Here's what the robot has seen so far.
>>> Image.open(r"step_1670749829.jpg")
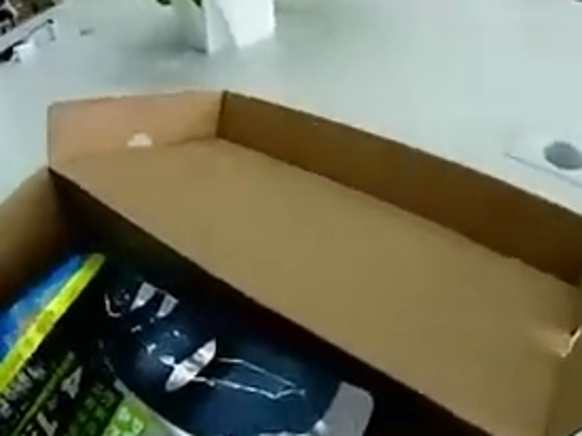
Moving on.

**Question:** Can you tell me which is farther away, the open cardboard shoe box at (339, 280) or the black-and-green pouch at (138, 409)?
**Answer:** The open cardboard shoe box.

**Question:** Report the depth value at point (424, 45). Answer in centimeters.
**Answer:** 51.6 cm.

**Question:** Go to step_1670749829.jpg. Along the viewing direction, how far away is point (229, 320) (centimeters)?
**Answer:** 16.4 cm.

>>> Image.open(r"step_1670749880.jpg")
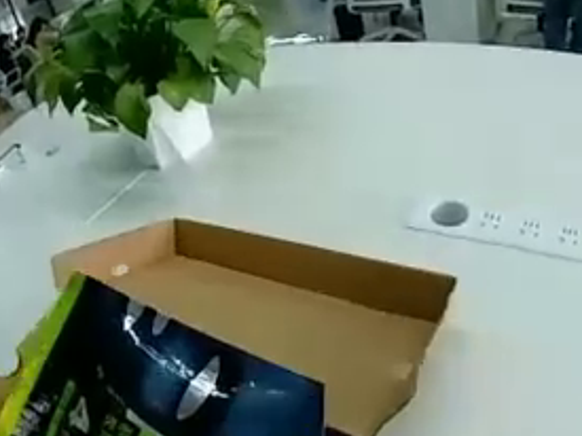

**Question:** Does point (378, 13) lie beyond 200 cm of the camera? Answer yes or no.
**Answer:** Yes.

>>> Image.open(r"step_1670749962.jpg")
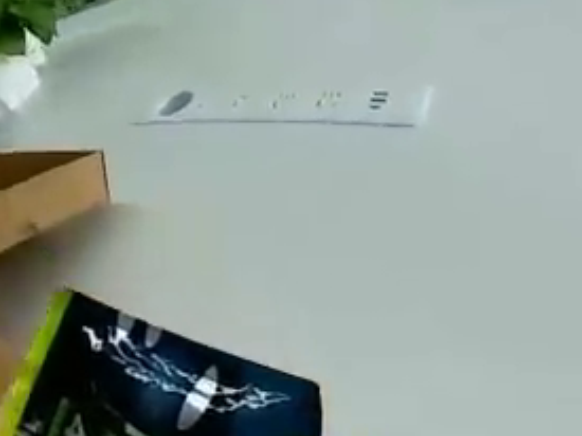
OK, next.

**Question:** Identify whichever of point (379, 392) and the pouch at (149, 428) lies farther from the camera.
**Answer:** Point (379, 392).

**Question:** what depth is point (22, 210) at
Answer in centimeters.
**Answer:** 24.8 cm.

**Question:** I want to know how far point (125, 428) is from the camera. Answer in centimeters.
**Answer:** 14.4 cm.

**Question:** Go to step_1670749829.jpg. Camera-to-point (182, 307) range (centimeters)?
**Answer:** 17.3 cm.

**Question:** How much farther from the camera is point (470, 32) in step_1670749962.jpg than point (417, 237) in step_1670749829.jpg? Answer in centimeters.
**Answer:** 16.9 cm.

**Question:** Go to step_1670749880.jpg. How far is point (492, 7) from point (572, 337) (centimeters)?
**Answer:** 307.2 cm.

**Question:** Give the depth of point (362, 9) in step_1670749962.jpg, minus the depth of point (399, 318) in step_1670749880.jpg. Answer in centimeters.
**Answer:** 17.1 cm.

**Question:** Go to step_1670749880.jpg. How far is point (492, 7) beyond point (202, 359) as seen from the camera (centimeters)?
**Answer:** 250.0 cm.

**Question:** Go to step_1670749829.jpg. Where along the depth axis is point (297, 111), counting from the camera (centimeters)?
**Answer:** 31.3 cm.

